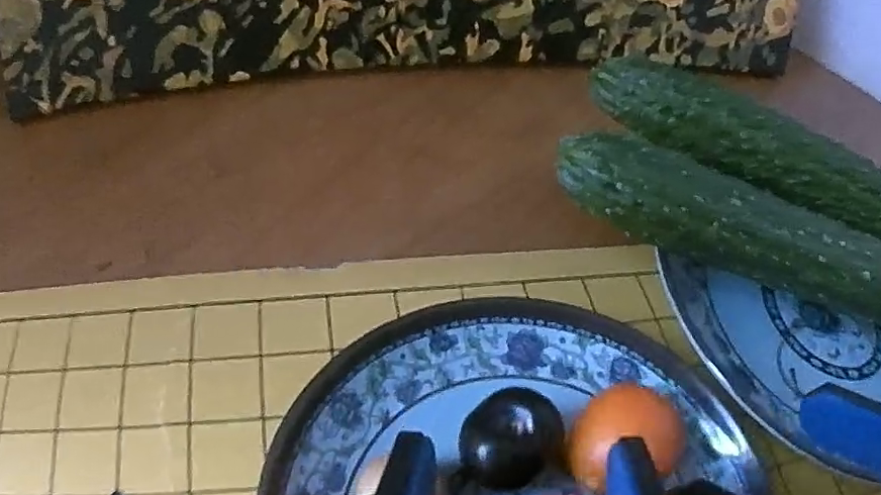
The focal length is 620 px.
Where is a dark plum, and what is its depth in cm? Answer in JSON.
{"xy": [508, 438], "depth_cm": 15.1}
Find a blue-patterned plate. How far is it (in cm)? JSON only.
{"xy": [338, 422], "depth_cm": 16.5}
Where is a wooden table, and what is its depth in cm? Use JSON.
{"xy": [289, 189], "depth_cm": 23.5}
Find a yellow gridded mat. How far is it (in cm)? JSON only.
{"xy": [68, 411], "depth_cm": 15.3}
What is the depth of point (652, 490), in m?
0.096
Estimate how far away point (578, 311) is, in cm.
19.8
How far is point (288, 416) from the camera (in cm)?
15.4
